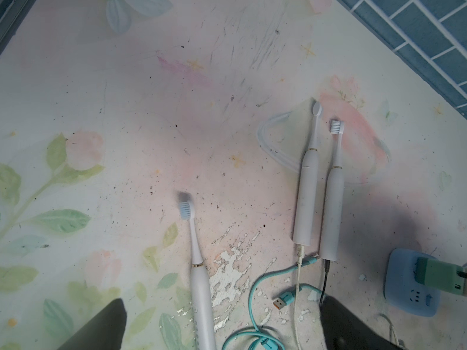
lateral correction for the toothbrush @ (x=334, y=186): Right 7 inches.
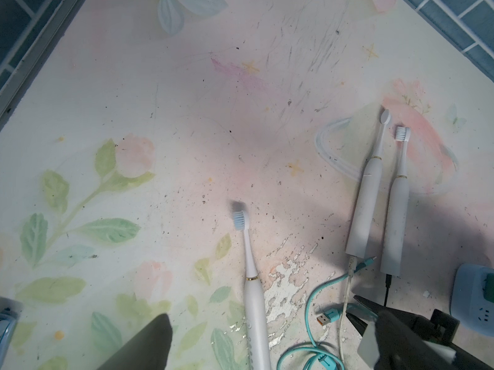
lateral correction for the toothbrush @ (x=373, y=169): Right 6 inches.
